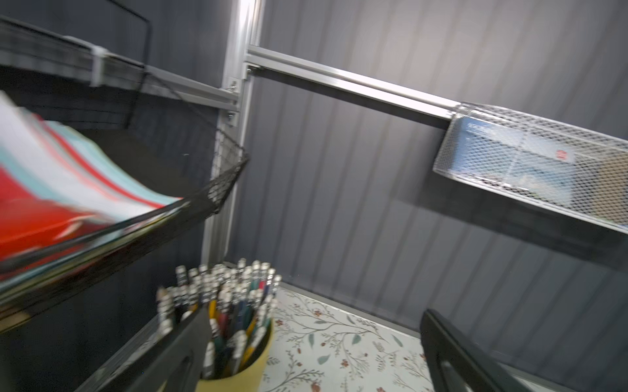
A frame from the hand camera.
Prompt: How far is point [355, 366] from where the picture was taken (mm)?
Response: About 409 mm from the camera.

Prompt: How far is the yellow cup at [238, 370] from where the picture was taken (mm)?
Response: About 209 mm from the camera.

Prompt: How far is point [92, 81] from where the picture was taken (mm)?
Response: About 210 mm from the camera.

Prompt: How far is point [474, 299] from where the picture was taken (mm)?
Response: About 509 mm from the camera.

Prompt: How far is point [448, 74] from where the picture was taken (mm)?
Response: About 408 mm from the camera.

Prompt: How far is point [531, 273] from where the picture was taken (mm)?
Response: About 473 mm from the camera.

